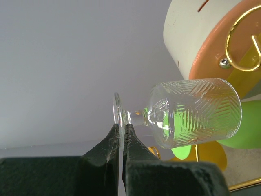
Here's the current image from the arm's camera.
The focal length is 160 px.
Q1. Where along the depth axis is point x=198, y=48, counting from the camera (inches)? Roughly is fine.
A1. Around 10 inches.

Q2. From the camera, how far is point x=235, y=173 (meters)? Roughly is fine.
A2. That's 0.50 meters.

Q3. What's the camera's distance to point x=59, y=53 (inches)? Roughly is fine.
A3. It's 19 inches away.

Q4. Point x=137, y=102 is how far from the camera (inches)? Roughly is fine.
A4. 26 inches from the camera.

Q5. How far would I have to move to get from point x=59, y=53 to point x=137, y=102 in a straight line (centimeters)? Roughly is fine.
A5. About 34 centimeters, straight-line.

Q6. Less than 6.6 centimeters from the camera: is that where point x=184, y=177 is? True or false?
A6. True

